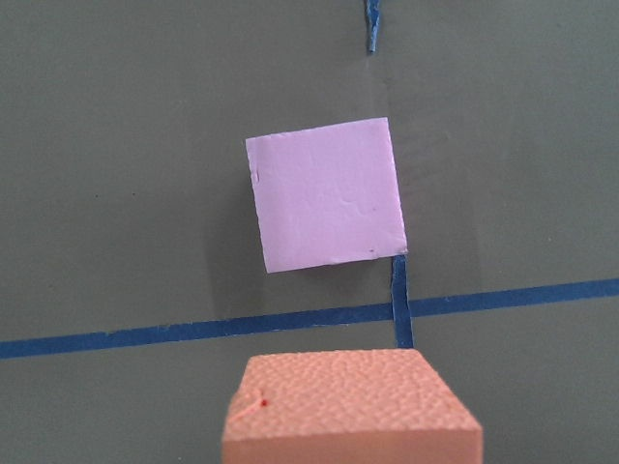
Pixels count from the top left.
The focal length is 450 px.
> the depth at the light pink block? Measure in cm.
19.5
